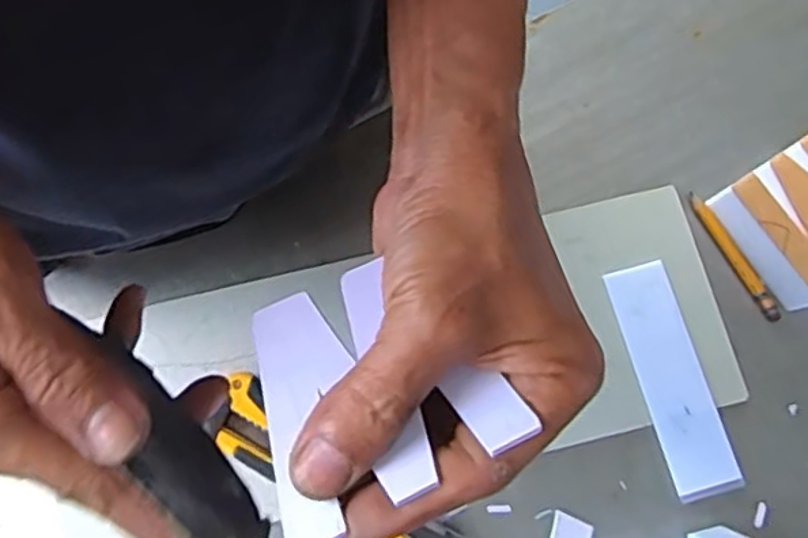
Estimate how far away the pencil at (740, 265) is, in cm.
48.4
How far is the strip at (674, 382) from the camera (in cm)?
46.4
